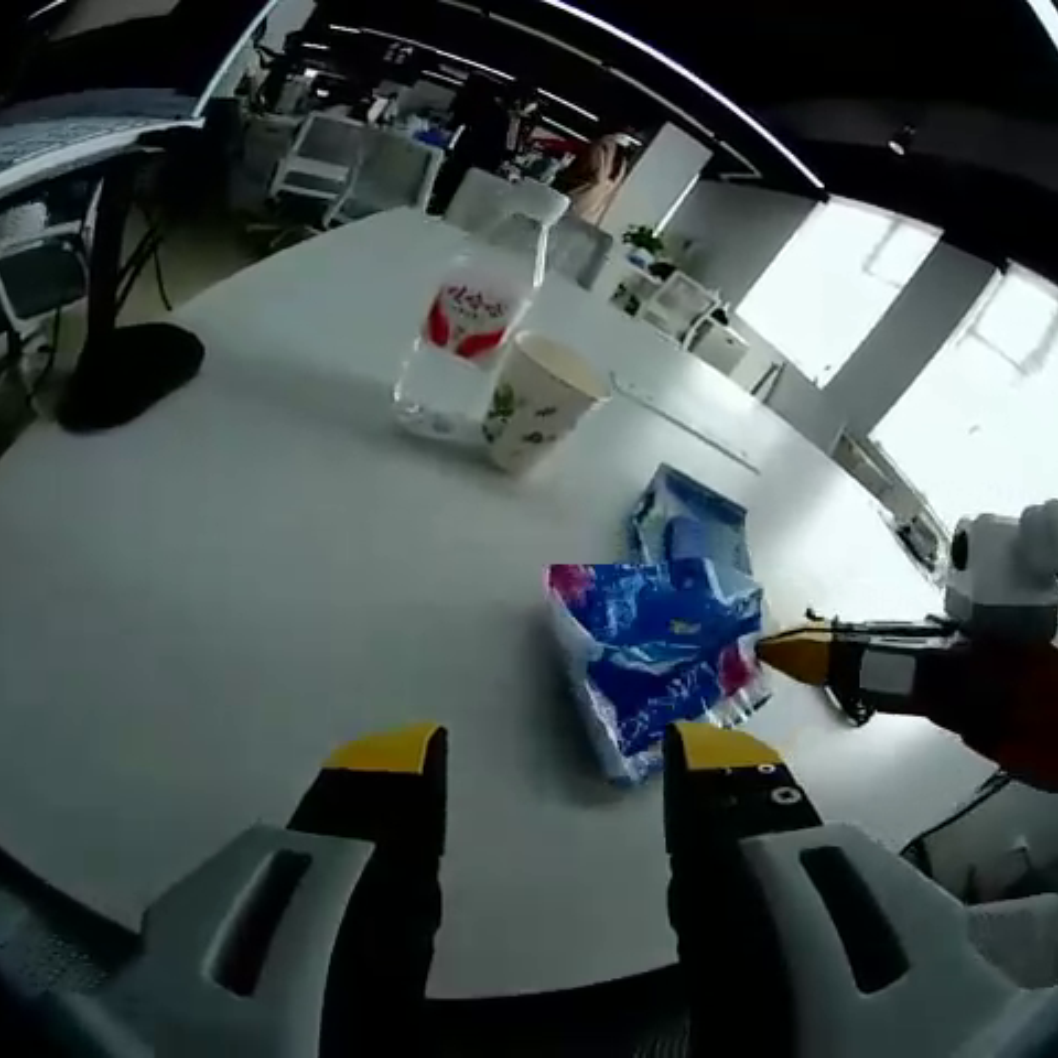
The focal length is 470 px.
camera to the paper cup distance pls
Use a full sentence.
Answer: From the lens, the paper cup is about 26.6 cm away.
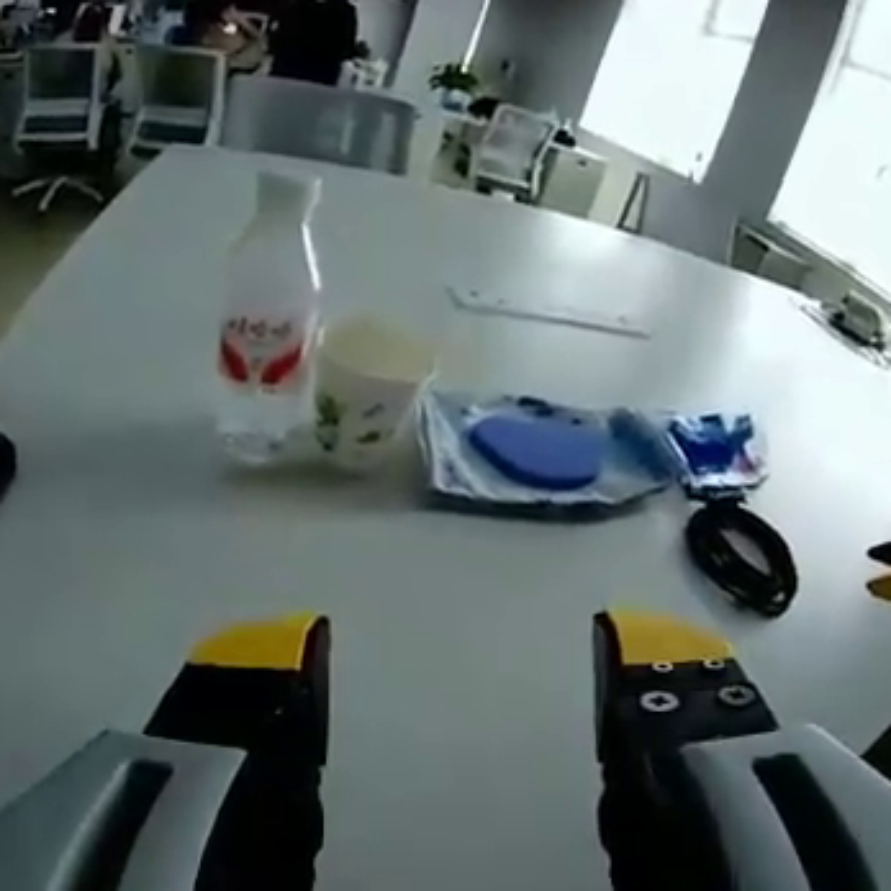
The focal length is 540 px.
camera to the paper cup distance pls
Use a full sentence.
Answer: From the lens, the paper cup is about 31.9 cm away.
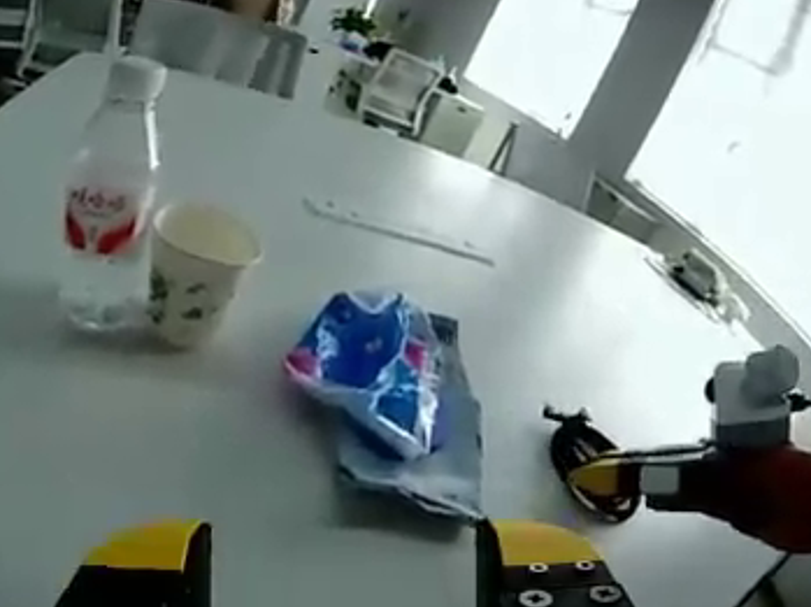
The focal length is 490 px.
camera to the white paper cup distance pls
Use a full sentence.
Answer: From the lens, the white paper cup is about 29.6 cm away.
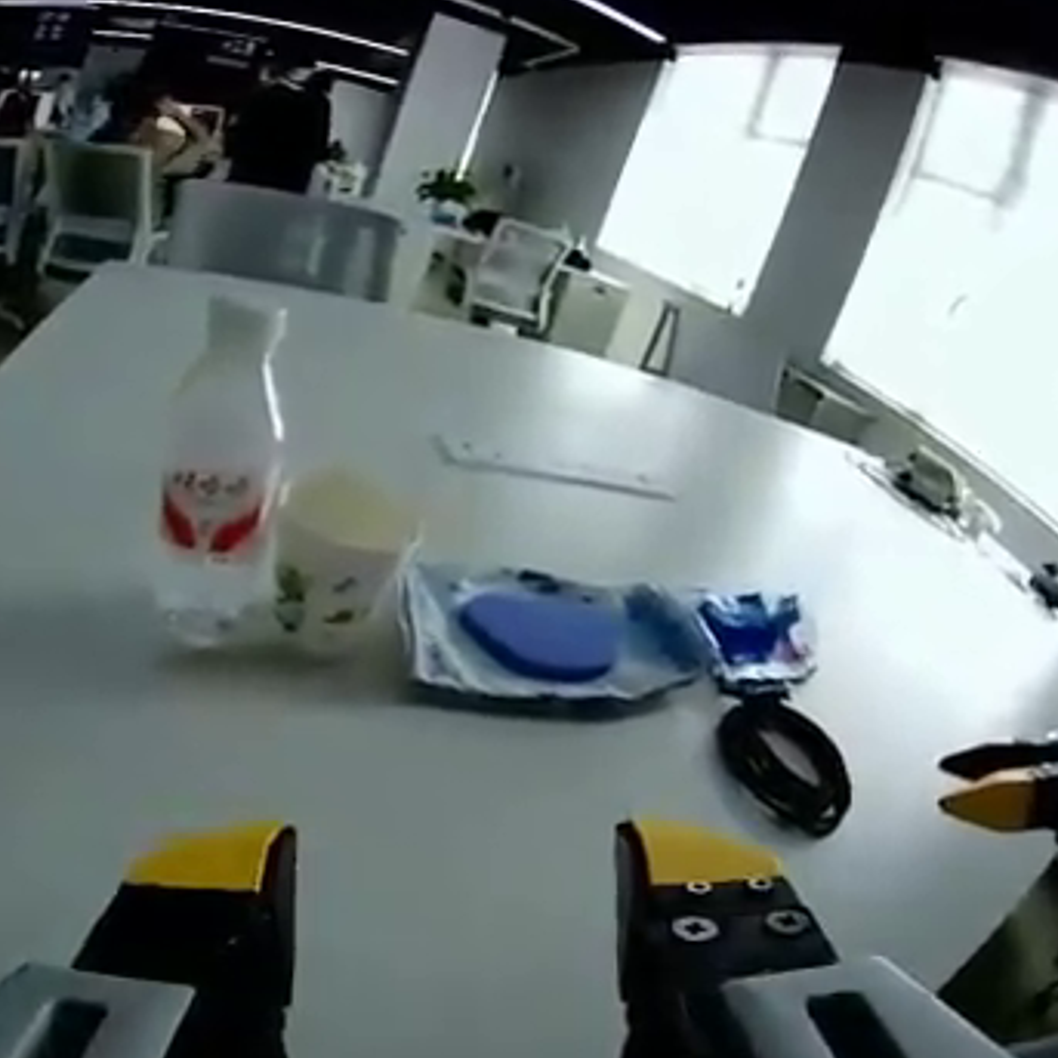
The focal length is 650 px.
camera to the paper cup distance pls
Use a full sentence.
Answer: From the lens, the paper cup is about 32.0 cm away.
